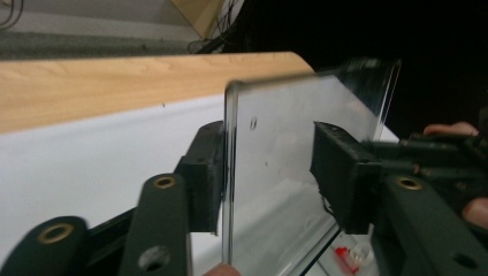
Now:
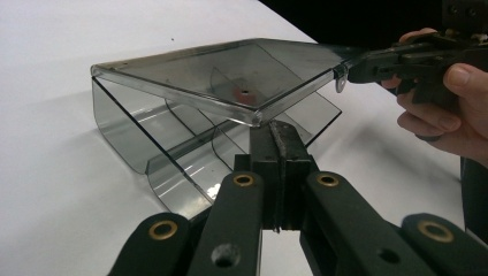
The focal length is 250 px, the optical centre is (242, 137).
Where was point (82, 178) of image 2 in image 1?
out of view
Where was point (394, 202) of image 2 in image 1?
out of view
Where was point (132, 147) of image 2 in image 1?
out of view
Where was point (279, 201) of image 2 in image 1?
on the gripper
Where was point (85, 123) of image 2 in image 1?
out of view
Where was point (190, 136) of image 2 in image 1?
out of view
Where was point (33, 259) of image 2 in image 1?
out of view
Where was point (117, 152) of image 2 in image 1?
out of view
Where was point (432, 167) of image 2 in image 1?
out of view
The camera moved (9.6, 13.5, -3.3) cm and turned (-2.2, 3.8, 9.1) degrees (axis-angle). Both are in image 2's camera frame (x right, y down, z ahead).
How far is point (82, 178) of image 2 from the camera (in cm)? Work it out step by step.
Match in image 1: out of view, so can't triangulate
Depth by eye ≈ 15.2 cm
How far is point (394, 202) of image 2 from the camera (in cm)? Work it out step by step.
Match in image 1: out of view, so can't triangulate
Depth by eye ≈ 25.3 cm
